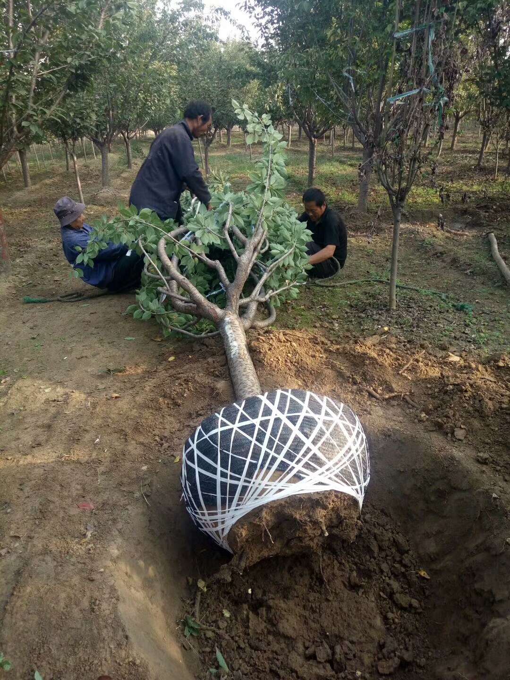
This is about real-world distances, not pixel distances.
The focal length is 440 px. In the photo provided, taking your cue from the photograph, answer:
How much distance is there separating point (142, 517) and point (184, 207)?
4457 millimetres

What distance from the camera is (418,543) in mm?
2383

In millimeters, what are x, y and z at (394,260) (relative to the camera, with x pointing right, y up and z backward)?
(1456, 828, -4613)

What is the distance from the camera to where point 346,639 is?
206cm

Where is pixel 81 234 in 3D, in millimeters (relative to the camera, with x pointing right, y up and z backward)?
(-2151, 1306, -5477)

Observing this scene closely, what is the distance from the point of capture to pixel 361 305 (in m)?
5.00

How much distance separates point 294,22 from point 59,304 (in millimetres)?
6373

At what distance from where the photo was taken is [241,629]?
6.95 ft

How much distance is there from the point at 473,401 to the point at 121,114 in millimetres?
14569

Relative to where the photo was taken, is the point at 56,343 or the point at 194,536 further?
the point at 56,343

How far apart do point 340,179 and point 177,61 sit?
31.2 ft

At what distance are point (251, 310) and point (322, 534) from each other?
231 centimetres

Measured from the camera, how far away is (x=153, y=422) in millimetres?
3086

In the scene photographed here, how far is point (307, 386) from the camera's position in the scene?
325 cm

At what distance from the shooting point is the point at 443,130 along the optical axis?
4.02 metres

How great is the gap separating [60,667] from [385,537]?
164 cm

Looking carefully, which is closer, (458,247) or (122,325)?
(122,325)

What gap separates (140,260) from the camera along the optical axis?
5496mm

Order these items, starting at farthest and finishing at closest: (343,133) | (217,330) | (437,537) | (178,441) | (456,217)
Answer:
(343,133) → (456,217) → (217,330) → (178,441) → (437,537)

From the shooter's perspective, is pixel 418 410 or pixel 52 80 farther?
pixel 52 80

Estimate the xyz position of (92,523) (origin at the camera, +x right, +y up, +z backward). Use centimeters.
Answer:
(-86, -97, -232)

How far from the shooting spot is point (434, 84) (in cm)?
380

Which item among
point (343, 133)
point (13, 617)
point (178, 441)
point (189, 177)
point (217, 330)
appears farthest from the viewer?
point (343, 133)
